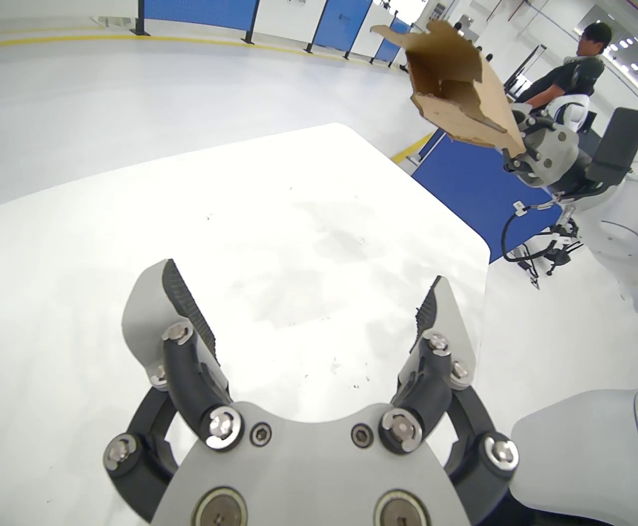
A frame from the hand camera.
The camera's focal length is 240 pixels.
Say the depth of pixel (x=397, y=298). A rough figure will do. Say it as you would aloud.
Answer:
Four hundred three millimetres.
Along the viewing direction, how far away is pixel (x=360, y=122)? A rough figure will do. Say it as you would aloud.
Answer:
Two thousand eight hundred twenty-one millimetres.
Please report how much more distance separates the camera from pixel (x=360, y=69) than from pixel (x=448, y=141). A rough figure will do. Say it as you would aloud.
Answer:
Three thousand three hundred seventy-four millimetres.
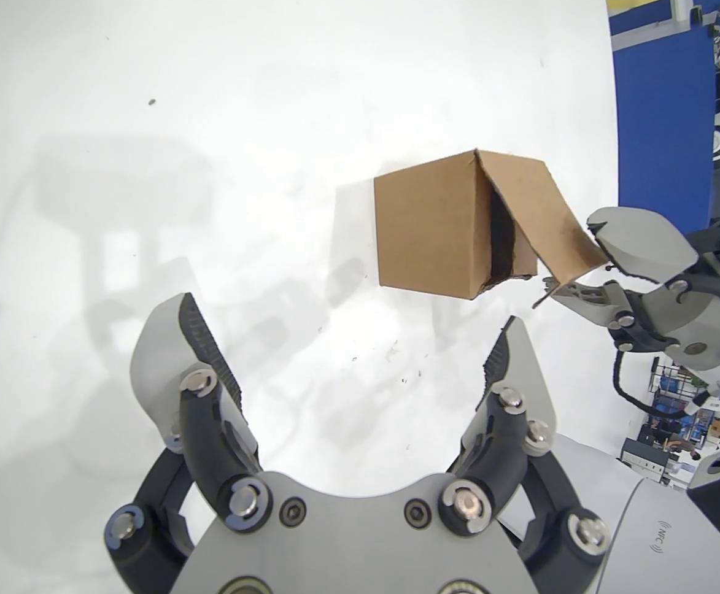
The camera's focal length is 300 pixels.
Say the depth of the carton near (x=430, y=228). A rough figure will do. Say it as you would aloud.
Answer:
One hundred eighty-four millimetres.
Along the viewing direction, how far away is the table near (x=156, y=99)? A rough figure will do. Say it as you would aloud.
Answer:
One hundred thirty millimetres.
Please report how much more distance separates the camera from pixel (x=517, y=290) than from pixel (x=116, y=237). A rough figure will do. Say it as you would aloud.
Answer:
Two hundred forty-five millimetres.
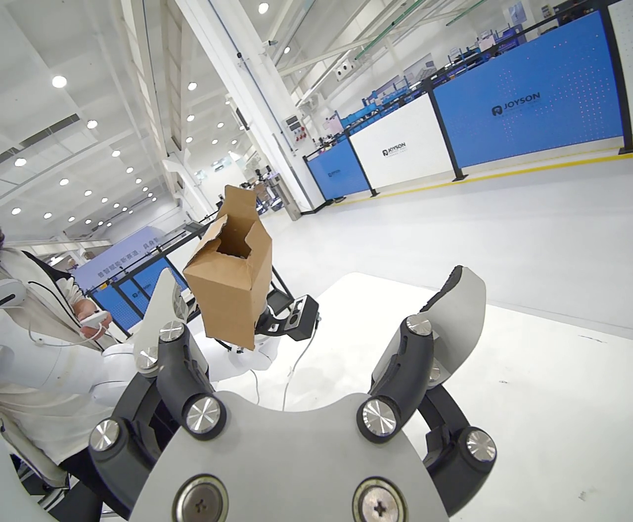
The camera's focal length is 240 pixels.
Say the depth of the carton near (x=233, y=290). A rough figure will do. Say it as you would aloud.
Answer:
Two hundred sixty millimetres.
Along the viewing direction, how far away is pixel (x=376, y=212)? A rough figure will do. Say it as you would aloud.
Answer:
Three thousand two hundred one millimetres.
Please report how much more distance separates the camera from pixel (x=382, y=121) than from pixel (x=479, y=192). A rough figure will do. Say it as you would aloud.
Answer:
Eight hundred eleven millimetres.
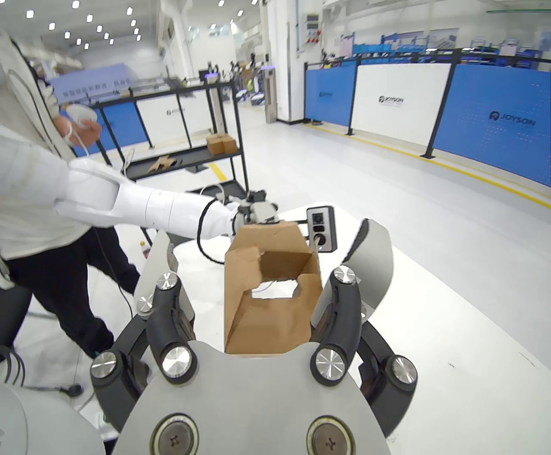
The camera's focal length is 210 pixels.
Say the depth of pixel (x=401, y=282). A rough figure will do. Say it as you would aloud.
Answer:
Four hundred sixty-five millimetres.
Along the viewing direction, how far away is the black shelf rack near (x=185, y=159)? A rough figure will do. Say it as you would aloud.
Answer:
One thousand three hundred forty-nine millimetres.
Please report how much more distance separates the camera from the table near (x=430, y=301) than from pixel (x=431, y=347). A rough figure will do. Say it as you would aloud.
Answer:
Sixty-seven millimetres.
